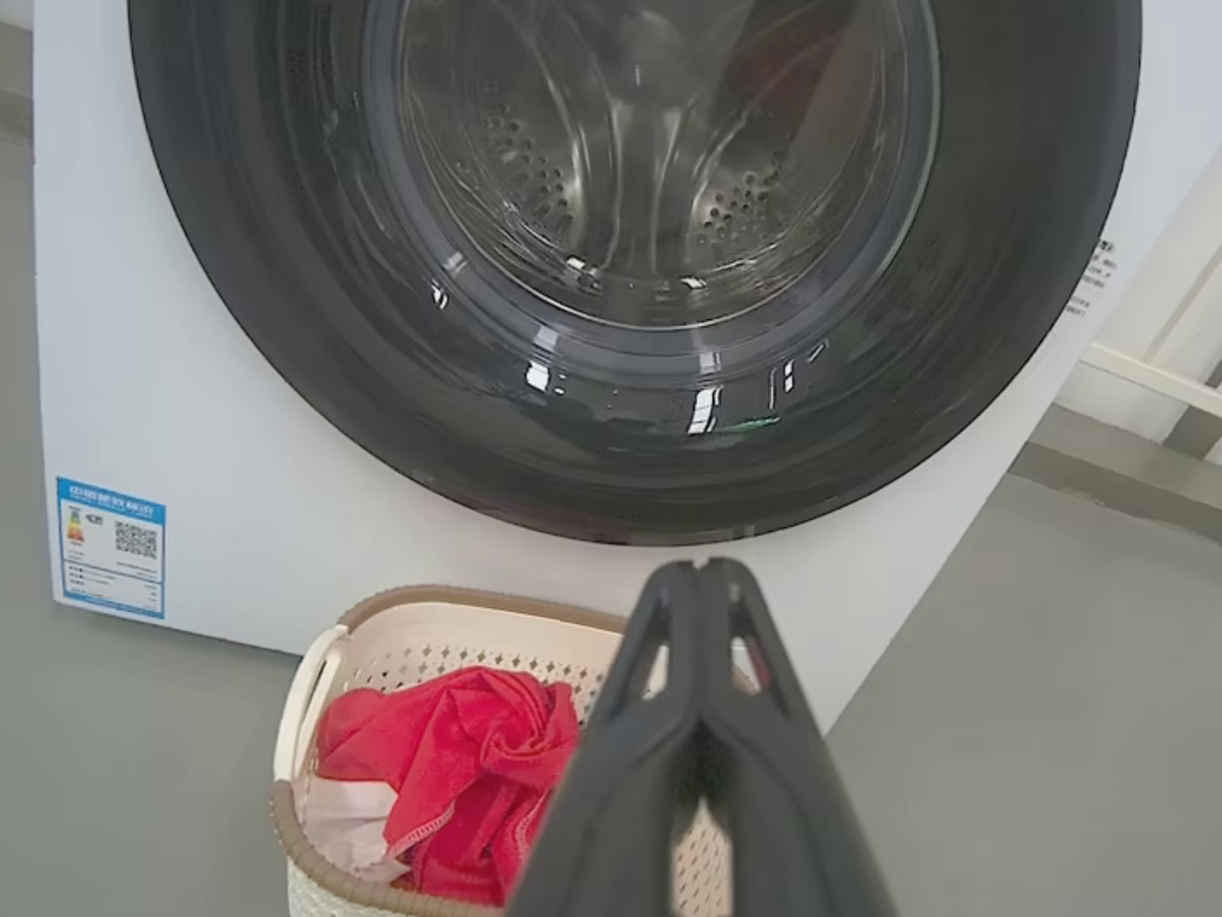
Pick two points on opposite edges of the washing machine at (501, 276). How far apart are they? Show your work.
Actual size: about 63.9 cm
Edges: (37, 276), (1129, 276)
Size in the image = 1129 - 37 = 1092 px
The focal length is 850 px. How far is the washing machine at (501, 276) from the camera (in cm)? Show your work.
Depth = focal length * actual size / size in the image = 850 * 63.9 / 1092 = 49.7 cm
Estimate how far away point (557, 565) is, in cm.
61.0
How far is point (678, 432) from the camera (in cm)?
53.1
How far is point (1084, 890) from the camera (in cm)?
79.5
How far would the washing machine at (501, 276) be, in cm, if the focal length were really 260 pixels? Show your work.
Depth = focal length * actual size / size in the image = 260 * 63.9 / 1092 = 15.2 cm
